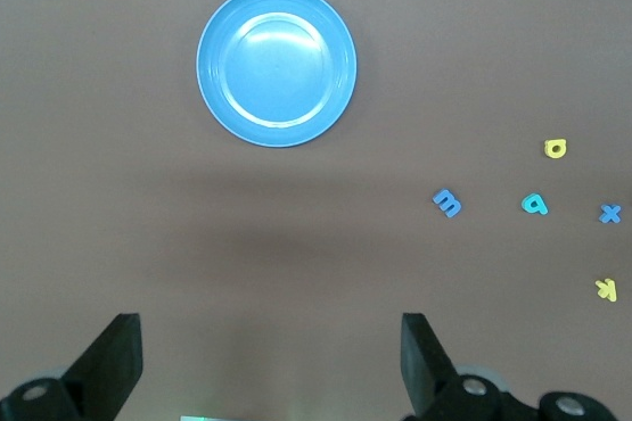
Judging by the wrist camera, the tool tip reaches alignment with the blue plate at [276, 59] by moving up.
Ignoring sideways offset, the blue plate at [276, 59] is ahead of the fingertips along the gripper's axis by 408 mm.
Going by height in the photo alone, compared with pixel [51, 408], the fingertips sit higher.
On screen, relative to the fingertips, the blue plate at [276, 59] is higher.
